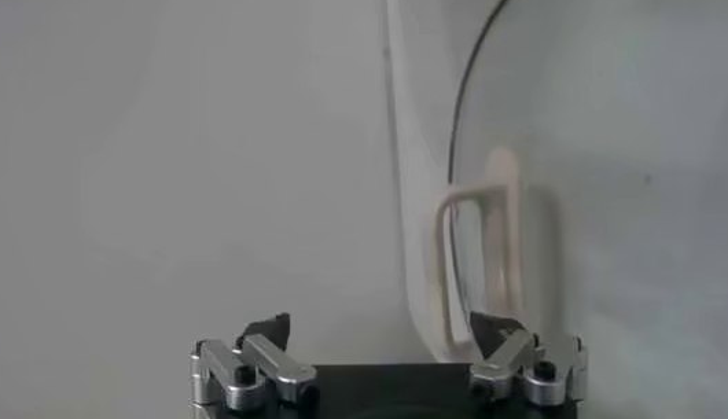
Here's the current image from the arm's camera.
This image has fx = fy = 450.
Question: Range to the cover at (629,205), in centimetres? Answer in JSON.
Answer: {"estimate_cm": 18.6}

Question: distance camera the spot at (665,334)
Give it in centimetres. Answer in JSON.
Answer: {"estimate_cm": 17.5}

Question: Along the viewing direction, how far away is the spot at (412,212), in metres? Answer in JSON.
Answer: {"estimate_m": 0.506}

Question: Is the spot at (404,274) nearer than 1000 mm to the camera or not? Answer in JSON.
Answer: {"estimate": true}

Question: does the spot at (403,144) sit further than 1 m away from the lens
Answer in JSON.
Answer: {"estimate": false}

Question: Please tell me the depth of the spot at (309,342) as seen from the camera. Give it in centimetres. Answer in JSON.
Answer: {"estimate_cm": 57.5}

